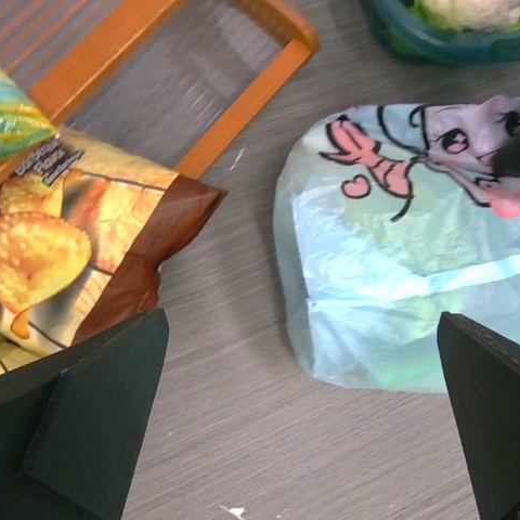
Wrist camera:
Would a gripper nudging the light-blue plastic bag near x=416, y=237 straight to the image's closest side edge push it left or right?
Answer:
Right.
Which side should I shove the brown crisp packet near x=47, y=264 from, right or left, so it slides out of the frame across the more distant side edge?
Answer:
Left.
